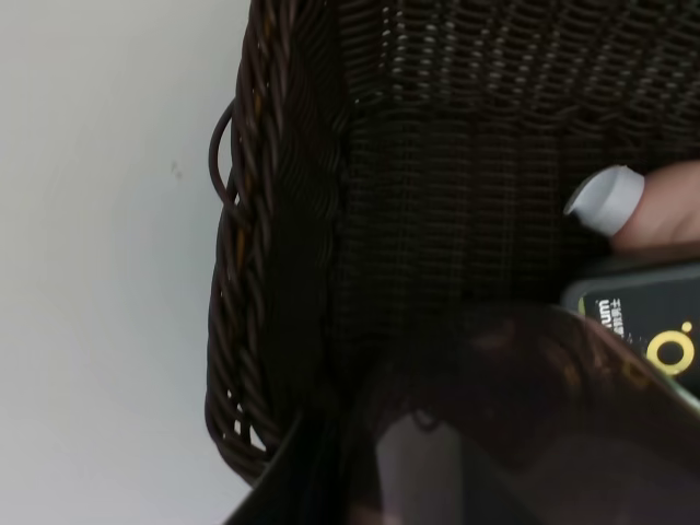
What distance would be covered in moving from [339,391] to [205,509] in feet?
0.249

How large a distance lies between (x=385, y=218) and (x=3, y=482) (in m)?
0.190

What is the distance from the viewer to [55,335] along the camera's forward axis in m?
0.281

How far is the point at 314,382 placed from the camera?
0.787 feet

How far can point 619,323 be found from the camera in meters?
0.237

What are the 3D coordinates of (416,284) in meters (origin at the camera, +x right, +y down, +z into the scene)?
(0.026, 0.008, 0.283)

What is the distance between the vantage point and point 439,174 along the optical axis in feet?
0.953

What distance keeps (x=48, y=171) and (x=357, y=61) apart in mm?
141

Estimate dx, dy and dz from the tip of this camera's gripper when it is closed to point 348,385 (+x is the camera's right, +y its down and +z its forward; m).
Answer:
(-0.007, 0.018, 0.148)

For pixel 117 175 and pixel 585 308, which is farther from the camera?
pixel 117 175

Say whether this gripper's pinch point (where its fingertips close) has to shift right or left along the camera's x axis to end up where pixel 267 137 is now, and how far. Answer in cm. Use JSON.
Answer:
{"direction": "left", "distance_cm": 3.1}

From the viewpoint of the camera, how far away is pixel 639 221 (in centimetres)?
26.2

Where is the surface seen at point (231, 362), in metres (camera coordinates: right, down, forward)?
(-0.035, 0.027, 0.187)

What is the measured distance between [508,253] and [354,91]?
97 millimetres

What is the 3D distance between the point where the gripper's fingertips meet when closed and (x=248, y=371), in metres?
0.073

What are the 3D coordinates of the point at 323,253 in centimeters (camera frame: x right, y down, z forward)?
(-1.3, -0.6, 27.2)

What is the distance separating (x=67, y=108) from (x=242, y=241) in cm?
15.0

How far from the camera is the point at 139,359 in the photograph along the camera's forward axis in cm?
28.3

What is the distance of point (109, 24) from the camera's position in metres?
0.302

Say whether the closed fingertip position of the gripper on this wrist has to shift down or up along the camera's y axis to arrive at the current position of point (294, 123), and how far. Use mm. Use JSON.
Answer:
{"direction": "up", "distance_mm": 78}

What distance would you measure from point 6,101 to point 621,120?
0.881 feet

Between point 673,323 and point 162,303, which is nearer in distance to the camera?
point 673,323

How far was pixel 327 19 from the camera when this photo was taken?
0.238 metres

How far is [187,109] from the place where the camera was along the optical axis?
0.300 metres

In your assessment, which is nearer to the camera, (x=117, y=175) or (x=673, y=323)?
(x=673, y=323)
